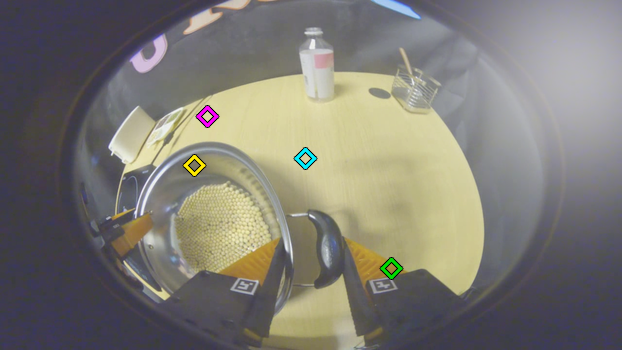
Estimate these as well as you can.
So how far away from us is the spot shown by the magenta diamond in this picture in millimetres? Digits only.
320
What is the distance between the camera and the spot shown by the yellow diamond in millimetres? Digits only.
178
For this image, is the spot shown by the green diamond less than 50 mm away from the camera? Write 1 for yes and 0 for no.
0
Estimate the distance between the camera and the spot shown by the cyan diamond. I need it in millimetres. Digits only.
237
